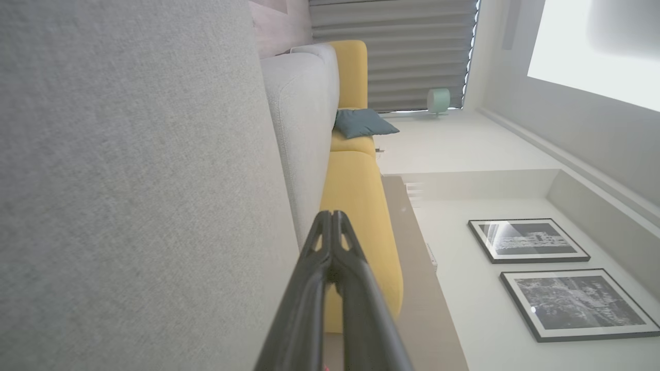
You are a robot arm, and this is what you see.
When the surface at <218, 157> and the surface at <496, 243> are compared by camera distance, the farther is the surface at <496, 243>.
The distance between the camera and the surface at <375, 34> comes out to 3.18 meters.
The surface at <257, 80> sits 0.36 meters from the camera.
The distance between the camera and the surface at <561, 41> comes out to 2.18 meters.
